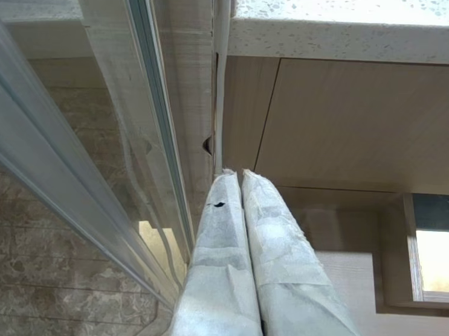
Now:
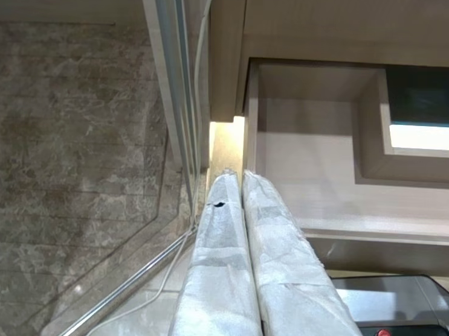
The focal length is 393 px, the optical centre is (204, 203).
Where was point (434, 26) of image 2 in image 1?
out of view
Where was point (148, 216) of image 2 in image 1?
[146, 318]
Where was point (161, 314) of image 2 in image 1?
out of view
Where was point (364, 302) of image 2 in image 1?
out of view
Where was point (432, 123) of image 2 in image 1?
out of view
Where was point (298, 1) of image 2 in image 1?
[322, 155]
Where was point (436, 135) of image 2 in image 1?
out of view
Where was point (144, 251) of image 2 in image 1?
out of view
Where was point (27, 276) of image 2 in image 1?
out of view
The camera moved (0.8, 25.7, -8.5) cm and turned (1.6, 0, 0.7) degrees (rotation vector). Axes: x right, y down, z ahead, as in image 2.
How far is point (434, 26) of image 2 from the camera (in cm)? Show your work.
In image 1: out of view, so can't triangulate
Depth: about 62.1 cm
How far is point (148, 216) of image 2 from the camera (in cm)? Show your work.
In image 1: (146, 318)
Lens distortion: small
Without the rotation = (146, 318) rotated by (-1.6, 0, -0.7) degrees = (147, 331)
Parallax in y = 331 - 216 = 115 px
Pixels from centre = 331 - 203 = 128 px
Depth = (focal length * move down - pixels from centre * move ahead) / parallax = (393 * 25.7 - 128 * (-8.5)) / 115 = (10100.1 - (-1088)) / 115 = 11188.1 / 115 = 97.3 cm
